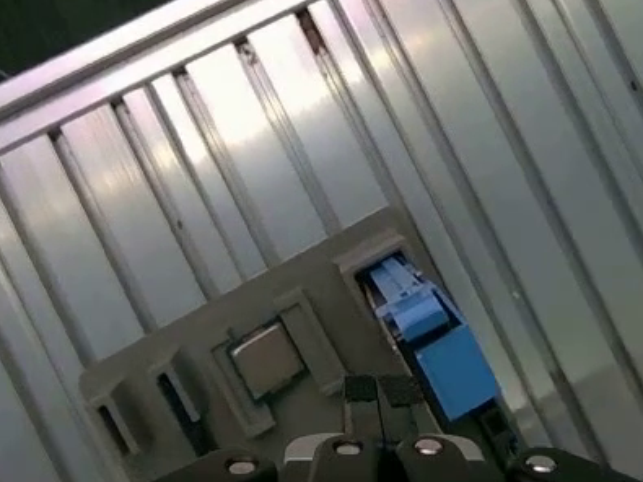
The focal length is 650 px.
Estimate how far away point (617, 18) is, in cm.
39.0
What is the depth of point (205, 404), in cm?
35.6
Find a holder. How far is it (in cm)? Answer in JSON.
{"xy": [201, 319], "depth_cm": 36.4}
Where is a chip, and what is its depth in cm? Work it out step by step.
Location: (261, 359)
Opposite edges: (253, 335), (283, 389)
Size in pixels = sqrt((283 - 253)^2 + (389 - 335)^2) = 62 px
Real size: about 3.4 cm
Depth = focal length * real size / size in pixels = 650 * 3.4 / 62 = 35.6 cm
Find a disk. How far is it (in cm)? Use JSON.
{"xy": [437, 352], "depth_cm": 21.8}
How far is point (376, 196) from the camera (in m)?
0.38
